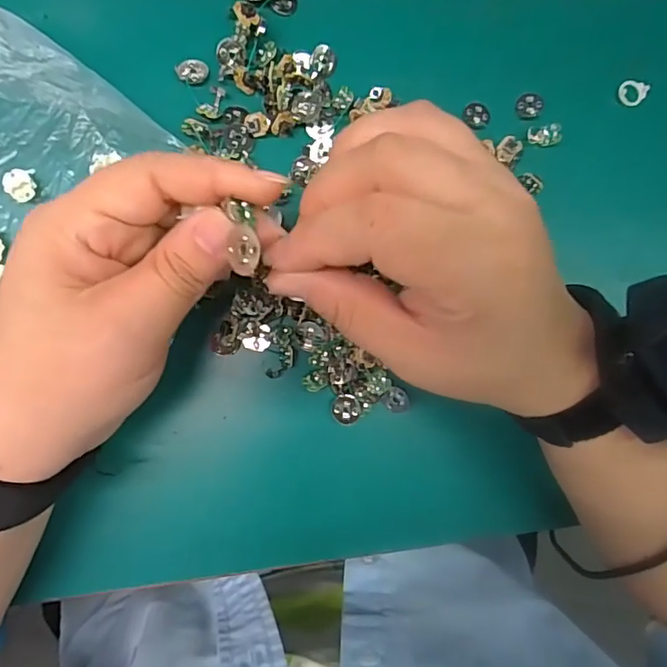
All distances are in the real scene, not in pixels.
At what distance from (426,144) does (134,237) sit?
0.322ft

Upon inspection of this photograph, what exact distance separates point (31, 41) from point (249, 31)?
0.101 metres

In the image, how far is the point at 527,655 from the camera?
25.0cm

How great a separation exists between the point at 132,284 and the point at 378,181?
0.274 feet

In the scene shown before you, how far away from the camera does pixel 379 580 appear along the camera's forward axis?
1.015 ft

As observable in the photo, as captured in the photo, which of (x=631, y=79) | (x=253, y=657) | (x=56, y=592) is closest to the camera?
(x=253, y=657)

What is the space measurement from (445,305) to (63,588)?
0.260m

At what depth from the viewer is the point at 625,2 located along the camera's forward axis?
11.96 inches

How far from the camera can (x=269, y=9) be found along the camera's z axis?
0.274 metres

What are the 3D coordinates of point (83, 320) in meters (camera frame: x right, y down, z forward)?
(-0.076, -0.004, 0.159)

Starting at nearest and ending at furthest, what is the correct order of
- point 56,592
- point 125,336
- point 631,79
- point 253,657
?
point 125,336
point 253,657
point 56,592
point 631,79

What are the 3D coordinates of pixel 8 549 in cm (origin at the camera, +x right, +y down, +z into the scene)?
(-12.1, 8.1, 19.4)

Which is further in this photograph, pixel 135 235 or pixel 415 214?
pixel 135 235

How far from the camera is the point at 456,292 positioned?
0.480 ft

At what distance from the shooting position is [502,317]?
0.151m

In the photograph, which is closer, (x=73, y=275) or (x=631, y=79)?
(x=73, y=275)

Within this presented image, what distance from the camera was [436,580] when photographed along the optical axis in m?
0.313

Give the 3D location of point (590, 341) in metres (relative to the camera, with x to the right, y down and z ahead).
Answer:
(0.095, 0.003, 0.190)

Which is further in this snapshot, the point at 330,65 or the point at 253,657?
the point at 330,65

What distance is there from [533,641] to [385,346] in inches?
7.66

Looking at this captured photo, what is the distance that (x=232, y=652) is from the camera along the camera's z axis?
24.7 cm

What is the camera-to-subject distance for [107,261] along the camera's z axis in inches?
6.62

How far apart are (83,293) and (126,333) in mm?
18
